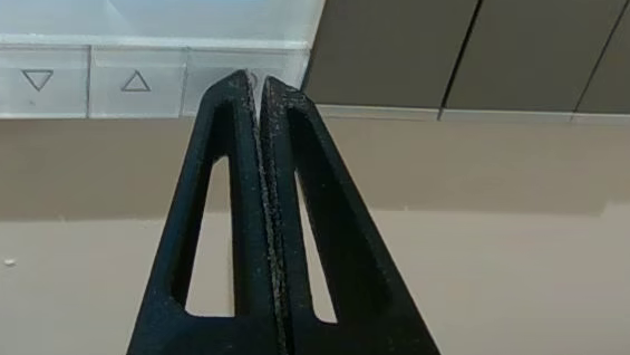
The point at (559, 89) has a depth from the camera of 5.8 in.
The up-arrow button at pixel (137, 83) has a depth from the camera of 4.6 in.
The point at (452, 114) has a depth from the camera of 5.6 in.
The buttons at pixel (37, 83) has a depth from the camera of 4.4 in.
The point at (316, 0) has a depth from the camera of 4.6 in.
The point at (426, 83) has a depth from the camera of 5.3 in.
